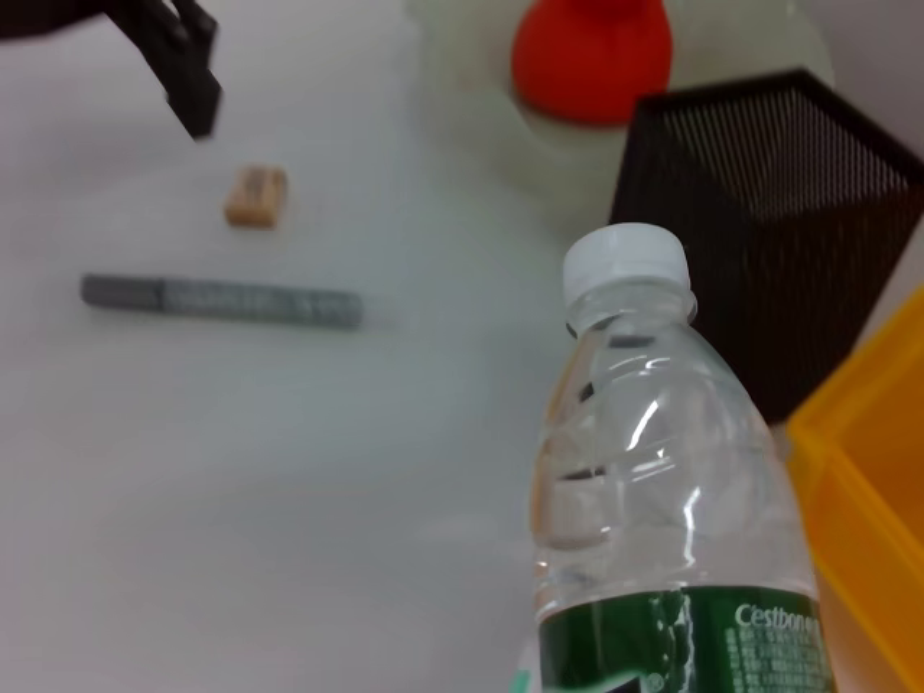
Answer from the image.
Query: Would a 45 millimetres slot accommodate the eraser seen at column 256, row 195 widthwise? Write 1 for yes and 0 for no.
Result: 1
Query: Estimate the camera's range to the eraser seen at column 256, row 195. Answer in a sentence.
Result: The z-distance from the camera to the eraser seen at column 256, row 195 is 40.4 centimetres.
